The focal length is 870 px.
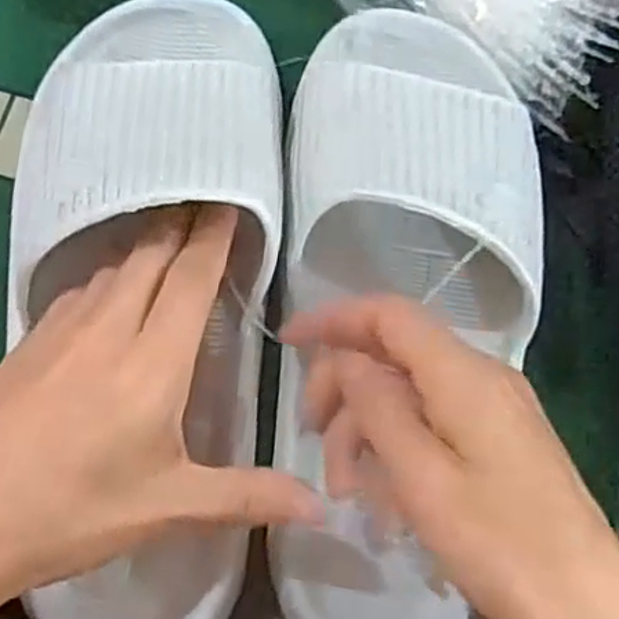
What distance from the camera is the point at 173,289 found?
1.004 feet

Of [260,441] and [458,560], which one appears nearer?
[458,560]

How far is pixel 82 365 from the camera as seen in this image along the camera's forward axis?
0.285 metres

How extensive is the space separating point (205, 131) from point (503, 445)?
15.0cm

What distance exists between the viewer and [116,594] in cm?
32.3

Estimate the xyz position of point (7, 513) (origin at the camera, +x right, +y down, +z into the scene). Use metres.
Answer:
(-0.092, 0.061, 0.263)

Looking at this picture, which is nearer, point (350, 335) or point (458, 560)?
point (458, 560)

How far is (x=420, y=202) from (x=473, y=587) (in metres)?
0.126

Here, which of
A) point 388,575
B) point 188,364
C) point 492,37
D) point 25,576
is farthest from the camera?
point 492,37

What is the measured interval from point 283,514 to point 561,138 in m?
0.213

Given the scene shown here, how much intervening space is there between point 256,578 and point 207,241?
13.0cm

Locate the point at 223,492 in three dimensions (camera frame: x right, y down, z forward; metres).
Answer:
(-0.029, 0.059, 0.293)

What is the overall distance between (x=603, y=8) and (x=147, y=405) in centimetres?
25.9

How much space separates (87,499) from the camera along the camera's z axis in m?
0.275

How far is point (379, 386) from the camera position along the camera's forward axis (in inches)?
11.93

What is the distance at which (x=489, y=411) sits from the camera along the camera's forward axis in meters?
0.274

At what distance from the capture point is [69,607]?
12.45 inches

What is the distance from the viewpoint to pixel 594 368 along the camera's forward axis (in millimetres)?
382

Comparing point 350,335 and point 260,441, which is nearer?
point 350,335

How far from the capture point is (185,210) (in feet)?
1.065

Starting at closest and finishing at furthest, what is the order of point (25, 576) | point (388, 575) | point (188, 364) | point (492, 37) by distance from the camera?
1. point (25, 576)
2. point (188, 364)
3. point (388, 575)
4. point (492, 37)

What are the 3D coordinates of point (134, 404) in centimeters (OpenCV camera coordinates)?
(-5.8, 3.0, 28.6)

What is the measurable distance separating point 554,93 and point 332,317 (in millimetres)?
159
